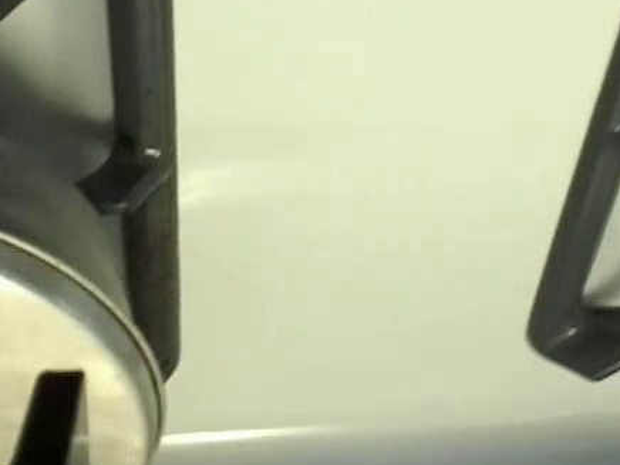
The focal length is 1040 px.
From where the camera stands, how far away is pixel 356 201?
0.378 meters

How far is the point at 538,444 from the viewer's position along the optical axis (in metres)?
0.485

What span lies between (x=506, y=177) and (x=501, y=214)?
0.018 m

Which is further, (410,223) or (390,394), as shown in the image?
(390,394)

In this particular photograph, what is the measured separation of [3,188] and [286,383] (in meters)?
0.197

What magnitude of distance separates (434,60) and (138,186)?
103 mm

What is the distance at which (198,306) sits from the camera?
40.1 cm

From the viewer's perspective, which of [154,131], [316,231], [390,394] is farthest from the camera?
[390,394]

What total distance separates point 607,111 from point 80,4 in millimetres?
177

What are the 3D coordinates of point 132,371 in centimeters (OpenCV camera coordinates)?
(-4.8, 3.8, 28.0)

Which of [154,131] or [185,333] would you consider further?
[185,333]

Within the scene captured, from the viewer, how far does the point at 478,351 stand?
44.0 centimetres

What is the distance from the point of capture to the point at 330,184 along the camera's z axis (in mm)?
371

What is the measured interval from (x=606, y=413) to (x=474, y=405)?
6.1 cm

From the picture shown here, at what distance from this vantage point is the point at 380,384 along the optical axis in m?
0.446

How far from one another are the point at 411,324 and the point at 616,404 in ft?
0.369

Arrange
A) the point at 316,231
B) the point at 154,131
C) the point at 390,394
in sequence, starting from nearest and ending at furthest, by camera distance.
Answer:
the point at 154,131 < the point at 316,231 < the point at 390,394

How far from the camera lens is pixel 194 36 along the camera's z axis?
1.056ft

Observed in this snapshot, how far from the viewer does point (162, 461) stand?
0.462m

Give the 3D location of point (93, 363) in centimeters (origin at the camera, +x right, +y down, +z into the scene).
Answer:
(-5.8, 3.5, 27.1)

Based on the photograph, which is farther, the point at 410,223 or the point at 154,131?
the point at 410,223

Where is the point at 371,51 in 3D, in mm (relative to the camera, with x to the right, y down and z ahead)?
(18, -57, 336)

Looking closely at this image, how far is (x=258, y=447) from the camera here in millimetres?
463
